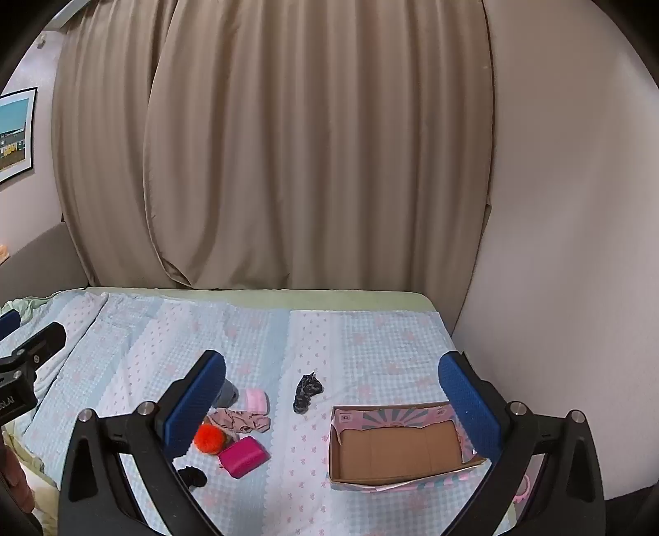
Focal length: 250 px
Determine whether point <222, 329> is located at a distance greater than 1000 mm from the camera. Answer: Nope
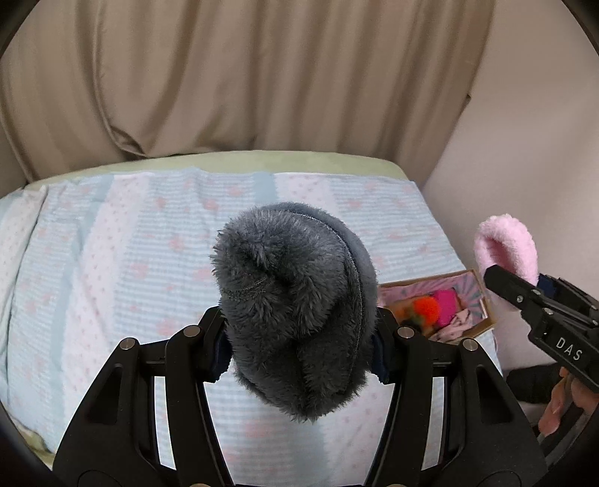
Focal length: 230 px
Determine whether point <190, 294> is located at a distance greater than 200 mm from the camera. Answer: Yep
